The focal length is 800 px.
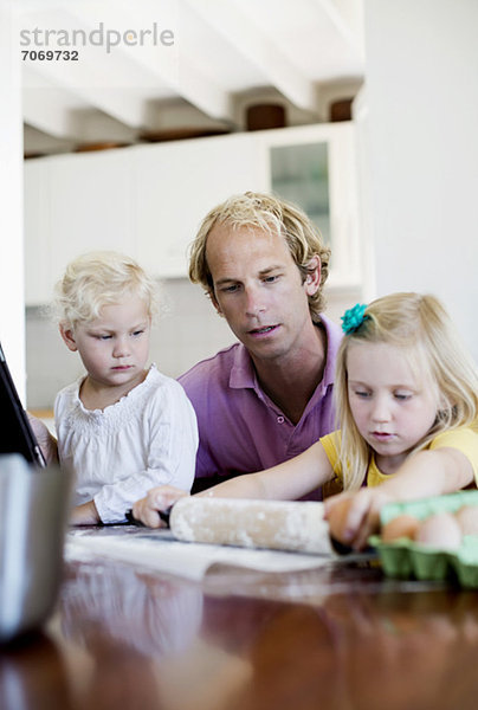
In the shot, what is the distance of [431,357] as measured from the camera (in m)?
1.23

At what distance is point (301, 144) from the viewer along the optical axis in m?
4.91

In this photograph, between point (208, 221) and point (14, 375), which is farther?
point (14, 375)

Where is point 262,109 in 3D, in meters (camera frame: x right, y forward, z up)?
(0.14, 5.02, 1.54)

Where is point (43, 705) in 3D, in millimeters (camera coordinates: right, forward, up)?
(-94, 385, -169)

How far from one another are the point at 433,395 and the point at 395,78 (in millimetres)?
1318

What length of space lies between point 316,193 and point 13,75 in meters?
2.27

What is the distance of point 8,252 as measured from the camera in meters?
3.02

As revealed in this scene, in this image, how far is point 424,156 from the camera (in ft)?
7.27

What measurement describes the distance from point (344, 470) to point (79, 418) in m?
0.51

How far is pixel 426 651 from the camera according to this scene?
1.53ft

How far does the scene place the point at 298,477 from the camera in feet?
4.33

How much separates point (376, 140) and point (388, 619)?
1913 millimetres

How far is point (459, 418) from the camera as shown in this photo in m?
1.24

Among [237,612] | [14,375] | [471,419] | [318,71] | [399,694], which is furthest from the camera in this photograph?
[318,71]

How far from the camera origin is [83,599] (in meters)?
0.63

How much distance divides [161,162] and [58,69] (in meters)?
1.06

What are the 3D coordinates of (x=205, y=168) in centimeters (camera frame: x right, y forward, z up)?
(-21, 502, 117)

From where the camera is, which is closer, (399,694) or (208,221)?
(399,694)

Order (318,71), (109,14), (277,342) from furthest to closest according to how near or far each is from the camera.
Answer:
(318,71) → (109,14) → (277,342)

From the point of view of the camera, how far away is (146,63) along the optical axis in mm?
4098

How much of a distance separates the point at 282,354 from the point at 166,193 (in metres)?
3.54

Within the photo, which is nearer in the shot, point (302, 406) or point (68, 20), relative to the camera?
point (302, 406)
